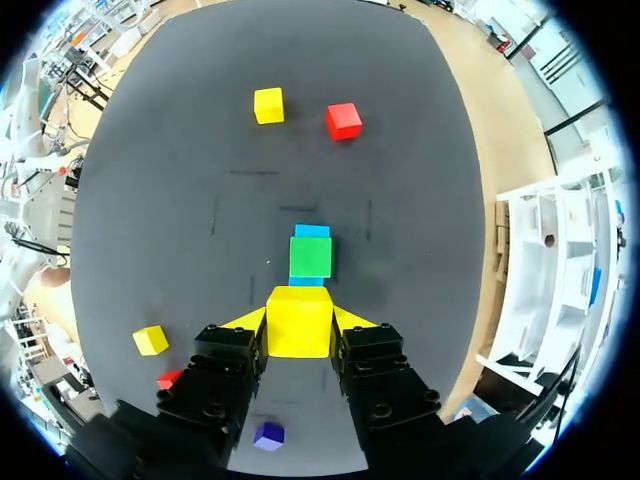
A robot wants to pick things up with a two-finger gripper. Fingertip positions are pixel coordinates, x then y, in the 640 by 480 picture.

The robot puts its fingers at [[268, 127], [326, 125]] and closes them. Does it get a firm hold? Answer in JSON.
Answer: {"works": false, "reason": "slips"}

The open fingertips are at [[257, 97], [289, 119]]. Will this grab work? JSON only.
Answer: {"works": true}

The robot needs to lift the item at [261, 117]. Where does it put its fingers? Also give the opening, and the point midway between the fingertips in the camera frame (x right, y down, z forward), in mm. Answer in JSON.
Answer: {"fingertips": [[248, 112], [292, 108]], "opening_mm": 52, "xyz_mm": [-42, -143, 213]}

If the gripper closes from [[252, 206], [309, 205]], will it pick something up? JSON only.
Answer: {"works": false, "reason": "misses"}

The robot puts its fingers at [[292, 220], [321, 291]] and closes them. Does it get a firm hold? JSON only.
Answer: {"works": true}

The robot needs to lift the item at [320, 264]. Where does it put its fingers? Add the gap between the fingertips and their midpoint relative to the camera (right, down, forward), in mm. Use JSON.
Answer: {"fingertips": [[279, 255], [337, 255]], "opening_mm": 50, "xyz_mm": [2, 20, 182]}

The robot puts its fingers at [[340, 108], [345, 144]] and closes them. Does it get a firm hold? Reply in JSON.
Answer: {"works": true}

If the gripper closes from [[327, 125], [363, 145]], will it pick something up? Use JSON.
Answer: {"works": false, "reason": "finger_hits_object"}

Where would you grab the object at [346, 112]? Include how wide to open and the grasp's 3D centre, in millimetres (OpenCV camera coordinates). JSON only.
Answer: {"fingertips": [[325, 138], [364, 132]], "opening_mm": 46, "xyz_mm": [43, -108, 213]}

